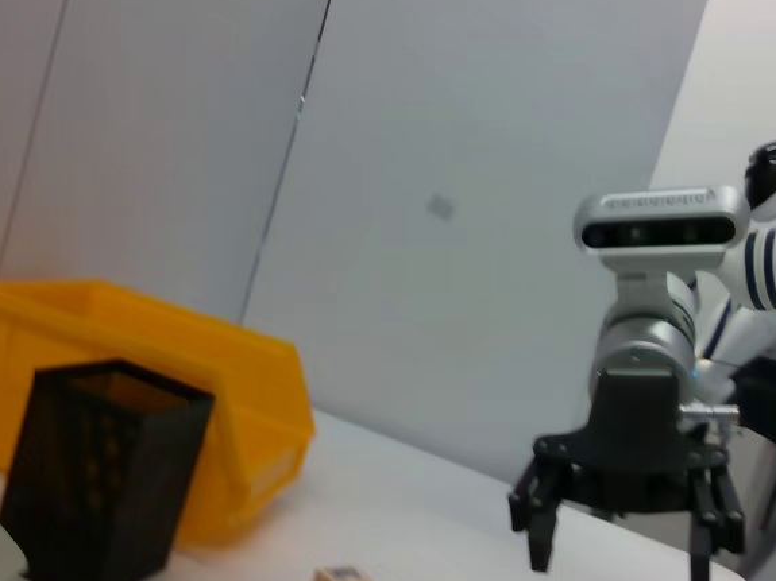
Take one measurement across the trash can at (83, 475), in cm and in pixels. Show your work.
Actual size ~ 9.9 cm
Edge pixels: (14, 458), (184, 502)
Apparent size = sqrt((184 - 14)**2 + (502 - 458)**2) = 176 px
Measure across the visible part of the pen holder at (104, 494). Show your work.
Actual size ~ 9.9 cm
Edge pixels: (14, 458), (183, 502)
Apparent size = sqrt((183 - 14)**2 + (502 - 458)**2) = 175 px
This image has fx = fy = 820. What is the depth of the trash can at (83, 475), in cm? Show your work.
Distance from the camera = focal length * actual size / apparent size = 820 * 9.9 / 176 = 46.1 cm
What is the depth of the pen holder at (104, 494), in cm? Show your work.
Distance from the camera = focal length * actual size / apparent size = 820 * 9.9 / 175 = 46.4 cm
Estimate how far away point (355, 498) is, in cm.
72.7
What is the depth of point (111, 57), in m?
0.653
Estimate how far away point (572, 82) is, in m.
0.903
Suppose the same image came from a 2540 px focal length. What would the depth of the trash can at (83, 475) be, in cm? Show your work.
Distance from the camera = focal length * actual size / apparent size = 2540 * 9.9 / 176 = 142.9 cm
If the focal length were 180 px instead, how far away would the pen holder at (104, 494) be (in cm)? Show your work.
Distance from the camera = focal length * actual size / apparent size = 180 * 9.9 / 175 = 10.2 cm
